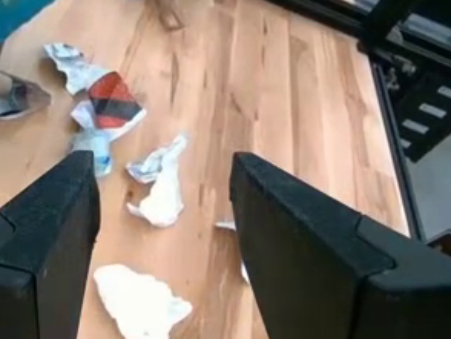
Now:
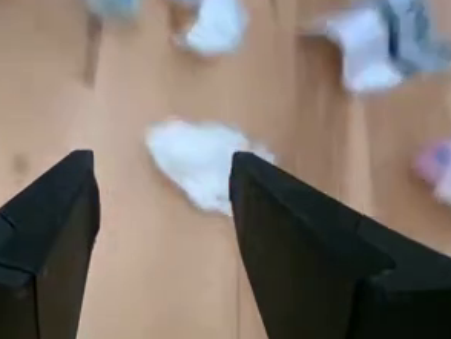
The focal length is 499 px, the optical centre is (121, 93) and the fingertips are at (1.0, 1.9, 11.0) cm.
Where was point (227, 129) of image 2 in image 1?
[159, 282]
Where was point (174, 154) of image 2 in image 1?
[116, 291]
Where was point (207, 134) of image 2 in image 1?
[145, 279]
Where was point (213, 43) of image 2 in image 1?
[158, 215]
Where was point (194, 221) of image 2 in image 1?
out of view
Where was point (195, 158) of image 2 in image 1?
[132, 298]
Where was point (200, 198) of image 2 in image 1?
[130, 331]
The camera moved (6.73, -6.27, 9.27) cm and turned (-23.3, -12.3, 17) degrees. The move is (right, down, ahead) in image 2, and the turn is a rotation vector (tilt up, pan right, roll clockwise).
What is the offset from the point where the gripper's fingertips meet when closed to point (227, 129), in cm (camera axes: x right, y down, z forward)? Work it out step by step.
In image 1: (159, 282)
Lens distortion: small
Without the rotation = (159, 282) rotated by (23.3, 12.3, -17) degrees = (288, 42)
Parallax in y = 42 - 129 = -87 px
Pixels from centre = 42 - 93 = -51 px
Depth = (focal length · move down - pixels from centre · move ahead) / parallax = (499 · (-6.27) - (-51) · 9.27) / (-87) = (-3128.73 - (-472.77)) / (-87) = -2655.96 / (-87) = 30.5 cm
Right of the camera = (x - centre x) · depth / focal length = (227 - 121) · 30.5 / 499 = 6.5 cm
Down from the camera = (y - centre y) · depth / focal length = (129 - 93) · 30.5 / 499 = 2.2 cm
Offset = (right, down, depth) - fingertips = (6.5, 2.2, 30.5) - (1.0, 1.9, 11.0) = (5.5, 0.3, 19.5) cm
If I closed now, would that point be between the fingertips? no
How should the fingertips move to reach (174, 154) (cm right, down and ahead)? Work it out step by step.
In image 1: (116, 291)
Lens distortion: small
Without the rotation = (116, 291) rotated by (23.3, 12.3, -17) degrees = (248, 61)
Parallax in y = 61 - 154 = -93 px
Pixels from centre = 61 - 93 = -32 px
Depth = (focal length · move down - pixels from centre · move ahead) / parallax = (499 · (-6.27) - (-32) · 9.27) / (-93) = (-3128.73 - (-296.64)) / (-93) = -2832.09 / (-93) = 30.5 cm
Right of the camera = (x - centre x) · depth / focal length = (174 - 121) · 30.5 / 499 = 3.2 cm
Down from the camera = (y - centre y) · depth / focal length = (154 - 93) · 30.5 / 499 = 3.7 cm
Offset = (right, down, depth) - fingertips = (3.2, 3.7, 30.5) - (1.0, 1.9, 11.0) = (2.2, 1.8, 19.5) cm
If I closed now, would that point be between the fingertips? no
